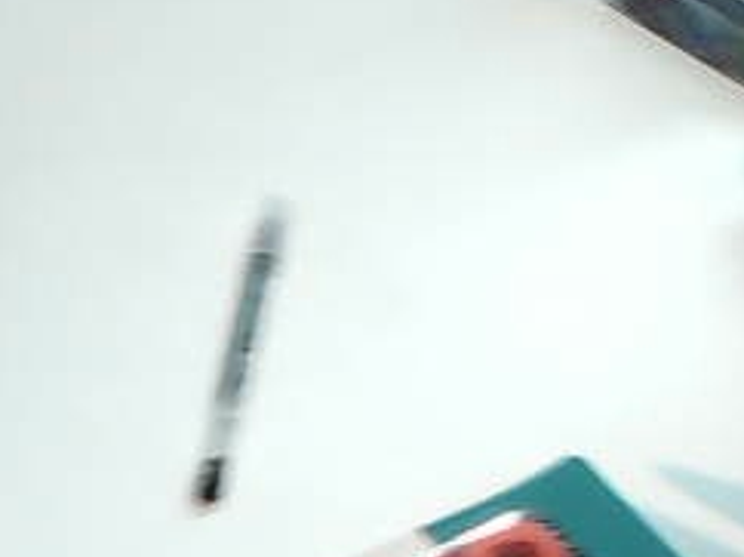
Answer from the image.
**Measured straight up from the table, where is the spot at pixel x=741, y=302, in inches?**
0.0 inches.

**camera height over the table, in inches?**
10.8 inches.

